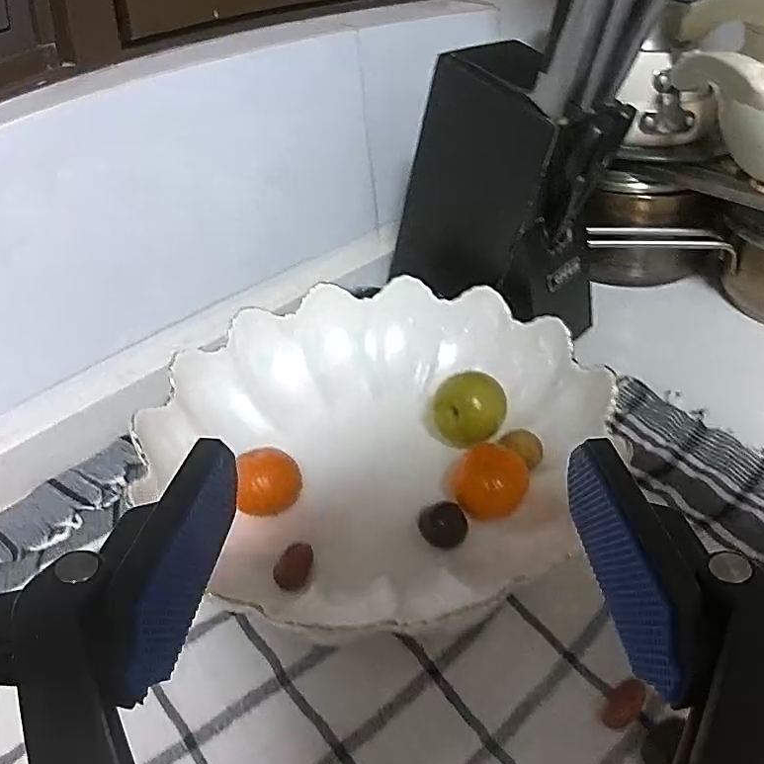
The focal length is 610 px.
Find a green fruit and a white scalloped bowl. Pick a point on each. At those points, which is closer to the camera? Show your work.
Green fruit: pixel (471, 402), depth ≈ 36.9 cm
White scalloped bowl: pixel (335, 384), depth ≈ 43.9 cm
Depths: 36.9 < 43.9
Closer to the camera: green fruit
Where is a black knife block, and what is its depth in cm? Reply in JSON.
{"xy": [488, 156], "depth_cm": 39.9}
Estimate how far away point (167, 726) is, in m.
0.232
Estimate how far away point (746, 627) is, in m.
0.060
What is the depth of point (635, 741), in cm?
21.2
